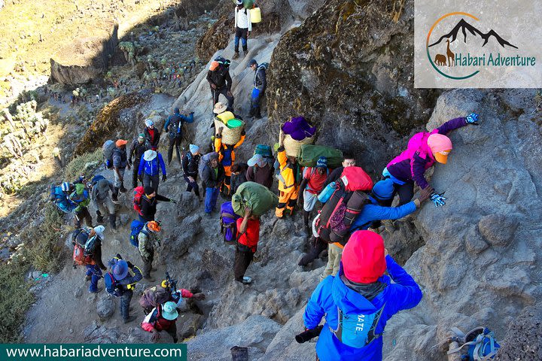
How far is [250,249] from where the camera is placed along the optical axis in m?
8.59

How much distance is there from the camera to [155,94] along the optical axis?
19062mm

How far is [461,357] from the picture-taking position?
4.54 m

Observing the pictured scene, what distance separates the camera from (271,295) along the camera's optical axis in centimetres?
829

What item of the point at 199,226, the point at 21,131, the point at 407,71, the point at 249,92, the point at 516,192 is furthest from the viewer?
the point at 21,131

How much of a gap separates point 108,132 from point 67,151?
7.86 metres

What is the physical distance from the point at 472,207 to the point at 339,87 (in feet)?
14.0

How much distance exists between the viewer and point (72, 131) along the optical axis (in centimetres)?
2725

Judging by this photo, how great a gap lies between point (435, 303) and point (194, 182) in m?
7.77

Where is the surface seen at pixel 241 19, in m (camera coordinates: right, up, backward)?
(-0.96, 5.24, -14.70)

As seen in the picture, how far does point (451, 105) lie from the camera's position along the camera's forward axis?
704 centimetres

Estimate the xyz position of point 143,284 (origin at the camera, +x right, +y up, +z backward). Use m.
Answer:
(-3.16, -2.58, -11.22)

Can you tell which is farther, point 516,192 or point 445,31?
point 445,31

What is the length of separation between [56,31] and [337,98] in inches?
1393

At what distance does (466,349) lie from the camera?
457cm

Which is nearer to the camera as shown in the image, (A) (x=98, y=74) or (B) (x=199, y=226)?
(B) (x=199, y=226)

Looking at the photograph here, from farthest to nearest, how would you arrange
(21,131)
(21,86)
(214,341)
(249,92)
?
1. (21,86)
2. (21,131)
3. (249,92)
4. (214,341)

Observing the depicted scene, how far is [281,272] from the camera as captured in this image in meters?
9.51

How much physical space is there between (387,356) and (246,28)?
487 inches

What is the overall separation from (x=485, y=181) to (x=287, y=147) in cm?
398

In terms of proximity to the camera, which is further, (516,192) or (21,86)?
(21,86)

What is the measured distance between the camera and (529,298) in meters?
5.24

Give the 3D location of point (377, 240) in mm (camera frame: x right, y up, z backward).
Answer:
(892, -501, -3799)
